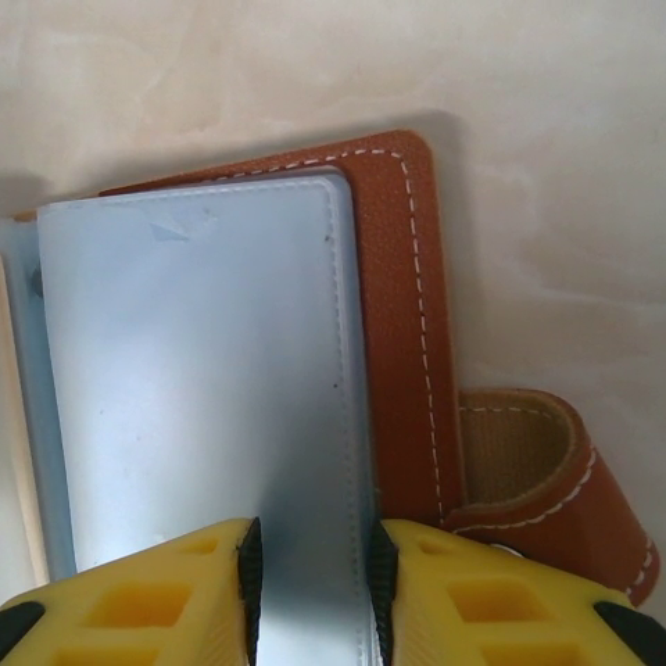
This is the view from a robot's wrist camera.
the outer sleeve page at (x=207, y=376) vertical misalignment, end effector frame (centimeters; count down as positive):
-2.8
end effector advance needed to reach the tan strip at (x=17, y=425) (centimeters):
2.0
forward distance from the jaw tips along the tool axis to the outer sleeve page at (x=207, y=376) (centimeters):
1.0
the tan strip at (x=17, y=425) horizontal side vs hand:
left
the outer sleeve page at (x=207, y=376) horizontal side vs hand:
left
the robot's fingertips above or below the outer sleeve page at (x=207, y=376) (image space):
below
